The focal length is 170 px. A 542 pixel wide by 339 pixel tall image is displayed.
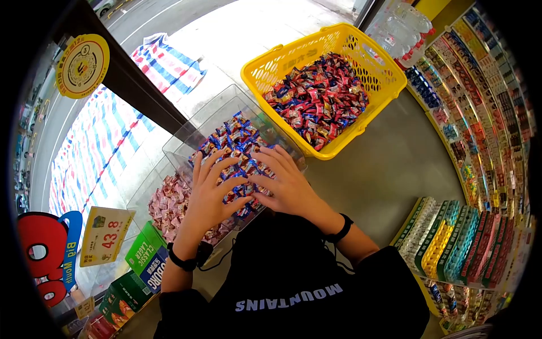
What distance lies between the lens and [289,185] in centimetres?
31.3

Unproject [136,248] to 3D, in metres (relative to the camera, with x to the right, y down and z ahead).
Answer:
(-0.633, 0.326, 0.527)

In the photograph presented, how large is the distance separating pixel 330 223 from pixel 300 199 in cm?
9.2

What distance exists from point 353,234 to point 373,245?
0.238ft

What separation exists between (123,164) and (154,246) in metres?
1.770

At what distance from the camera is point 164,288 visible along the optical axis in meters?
0.279

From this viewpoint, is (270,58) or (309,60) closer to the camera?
(270,58)

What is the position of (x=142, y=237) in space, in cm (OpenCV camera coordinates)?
(-58.2, 26.4, 53.9)

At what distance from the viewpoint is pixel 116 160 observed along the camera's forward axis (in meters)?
1.497

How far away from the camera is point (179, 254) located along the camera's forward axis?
0.949 feet

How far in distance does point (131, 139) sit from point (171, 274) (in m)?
2.084

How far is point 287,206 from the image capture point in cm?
32.4

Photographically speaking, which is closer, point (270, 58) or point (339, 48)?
point (270, 58)

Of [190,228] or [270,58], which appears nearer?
[190,228]

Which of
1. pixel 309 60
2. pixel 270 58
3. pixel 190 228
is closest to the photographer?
pixel 190 228

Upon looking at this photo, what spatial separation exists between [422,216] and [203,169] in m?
2.247

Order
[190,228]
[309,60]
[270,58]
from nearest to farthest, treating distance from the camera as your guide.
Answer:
[190,228]
[270,58]
[309,60]

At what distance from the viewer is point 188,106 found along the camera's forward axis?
5.231 ft

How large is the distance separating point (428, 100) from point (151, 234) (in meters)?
3.659

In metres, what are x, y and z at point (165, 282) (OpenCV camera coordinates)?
(-0.258, 0.245, 0.279)

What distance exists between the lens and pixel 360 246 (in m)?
0.363

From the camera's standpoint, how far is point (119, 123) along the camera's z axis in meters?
1.559

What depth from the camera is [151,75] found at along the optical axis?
163.9cm
